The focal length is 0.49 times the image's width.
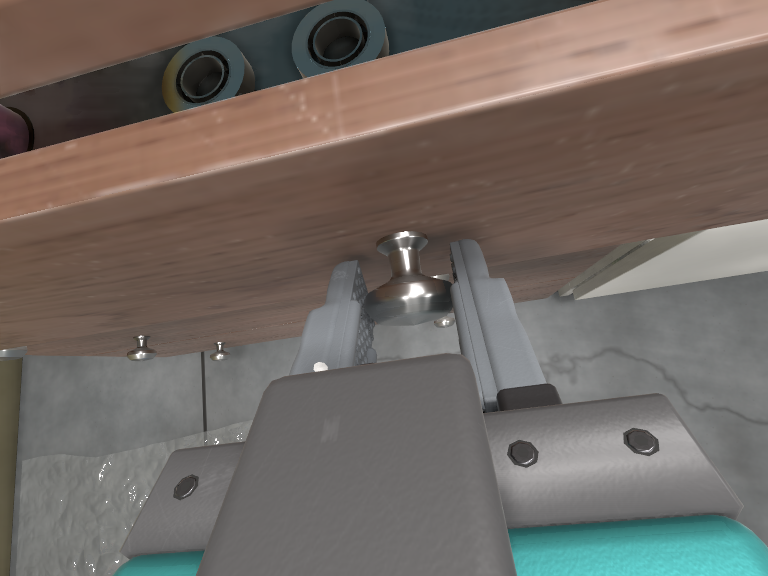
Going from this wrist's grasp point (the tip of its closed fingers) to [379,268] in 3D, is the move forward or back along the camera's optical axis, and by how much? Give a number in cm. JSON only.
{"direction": "forward", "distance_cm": 2.9}

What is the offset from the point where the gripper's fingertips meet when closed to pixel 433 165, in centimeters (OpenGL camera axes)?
(0.2, 2.7, 6.1)

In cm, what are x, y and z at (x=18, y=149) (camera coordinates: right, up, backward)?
(-23.0, 8.7, -24.7)

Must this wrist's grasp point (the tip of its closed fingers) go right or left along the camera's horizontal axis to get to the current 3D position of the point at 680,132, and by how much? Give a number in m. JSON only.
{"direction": "right", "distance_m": 0.064}

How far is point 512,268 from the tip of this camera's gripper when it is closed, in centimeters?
29.1

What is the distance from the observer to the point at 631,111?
86 mm

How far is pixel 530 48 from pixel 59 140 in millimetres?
295

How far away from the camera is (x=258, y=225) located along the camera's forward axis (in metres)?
0.12

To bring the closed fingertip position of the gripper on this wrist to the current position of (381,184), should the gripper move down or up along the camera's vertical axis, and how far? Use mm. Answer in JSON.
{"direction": "up", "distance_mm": 24}

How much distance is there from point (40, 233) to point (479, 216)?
0.13 m

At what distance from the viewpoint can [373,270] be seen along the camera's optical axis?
189mm

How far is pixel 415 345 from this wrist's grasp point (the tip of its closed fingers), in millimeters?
656

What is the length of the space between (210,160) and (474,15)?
190 mm

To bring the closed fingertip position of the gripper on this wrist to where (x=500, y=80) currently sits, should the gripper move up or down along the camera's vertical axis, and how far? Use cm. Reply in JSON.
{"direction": "up", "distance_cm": 3.8}

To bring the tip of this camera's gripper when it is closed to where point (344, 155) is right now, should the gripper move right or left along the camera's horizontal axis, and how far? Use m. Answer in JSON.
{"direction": "left", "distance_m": 0.019}

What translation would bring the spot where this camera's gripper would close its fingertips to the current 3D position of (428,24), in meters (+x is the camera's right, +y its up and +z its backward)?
(0.014, 0.141, -0.056)

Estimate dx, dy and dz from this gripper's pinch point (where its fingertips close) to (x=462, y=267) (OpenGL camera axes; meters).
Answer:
(0.016, 0.004, 0.027)

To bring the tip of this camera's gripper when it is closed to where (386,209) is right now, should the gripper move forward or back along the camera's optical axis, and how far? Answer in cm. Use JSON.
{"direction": "back", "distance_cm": 3.8}

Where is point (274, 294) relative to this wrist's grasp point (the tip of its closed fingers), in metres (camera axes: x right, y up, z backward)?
(-0.069, -0.007, -0.054)

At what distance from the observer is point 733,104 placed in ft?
0.29
